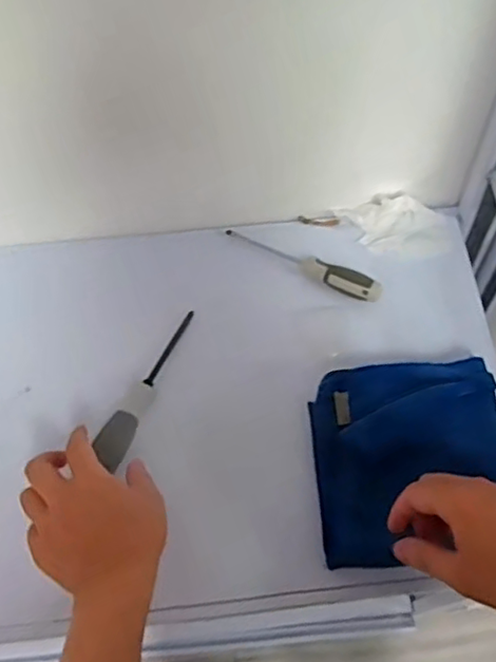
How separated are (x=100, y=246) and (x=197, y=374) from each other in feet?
0.665

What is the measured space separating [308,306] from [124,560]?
309 millimetres

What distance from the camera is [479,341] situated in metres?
0.664

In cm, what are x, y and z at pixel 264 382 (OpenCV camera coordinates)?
(1.8, 5.2, 66.1)

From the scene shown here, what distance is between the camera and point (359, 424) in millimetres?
595

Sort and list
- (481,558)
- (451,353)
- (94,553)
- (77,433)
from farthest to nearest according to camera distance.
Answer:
(451,353)
(77,433)
(94,553)
(481,558)

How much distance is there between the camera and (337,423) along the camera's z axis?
0.598 m

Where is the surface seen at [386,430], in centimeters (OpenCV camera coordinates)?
(12.9, 9.1, 59.2)

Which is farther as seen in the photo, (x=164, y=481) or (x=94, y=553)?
(x=164, y=481)

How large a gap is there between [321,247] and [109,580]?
0.399 metres

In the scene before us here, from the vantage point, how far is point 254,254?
718mm

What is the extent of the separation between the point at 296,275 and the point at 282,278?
1.5 cm

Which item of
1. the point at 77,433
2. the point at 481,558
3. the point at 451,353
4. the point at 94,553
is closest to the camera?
the point at 481,558

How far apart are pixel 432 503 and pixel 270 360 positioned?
0.242 meters

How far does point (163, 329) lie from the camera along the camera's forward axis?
2.274 feet

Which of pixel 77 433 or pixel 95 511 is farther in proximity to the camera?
pixel 77 433

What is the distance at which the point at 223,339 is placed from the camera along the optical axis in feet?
2.222

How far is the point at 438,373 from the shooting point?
0.606 meters

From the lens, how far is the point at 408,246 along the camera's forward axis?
0.716 metres

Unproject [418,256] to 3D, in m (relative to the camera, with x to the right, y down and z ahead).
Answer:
(0.192, -0.085, 0.709)

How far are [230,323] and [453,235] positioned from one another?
0.277 m

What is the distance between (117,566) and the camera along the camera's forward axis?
50.3 centimetres
